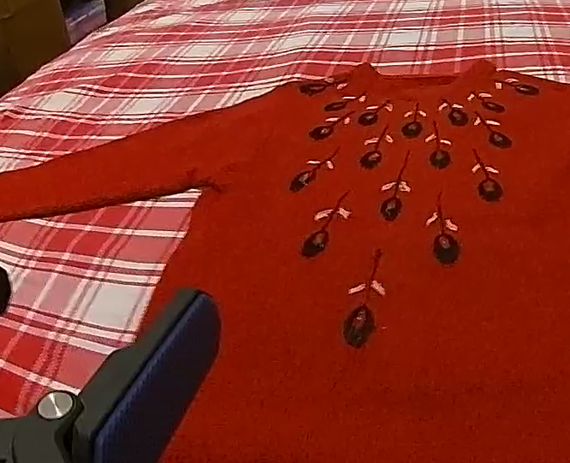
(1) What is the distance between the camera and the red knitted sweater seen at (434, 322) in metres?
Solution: 0.313 m
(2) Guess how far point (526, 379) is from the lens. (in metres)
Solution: 0.264 m
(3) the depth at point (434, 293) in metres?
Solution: 0.329 m
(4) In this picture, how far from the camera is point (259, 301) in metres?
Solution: 0.364 m
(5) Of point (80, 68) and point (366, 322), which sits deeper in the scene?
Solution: point (80, 68)
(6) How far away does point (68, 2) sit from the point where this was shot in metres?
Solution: 2.094 m
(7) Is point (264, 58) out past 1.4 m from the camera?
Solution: no
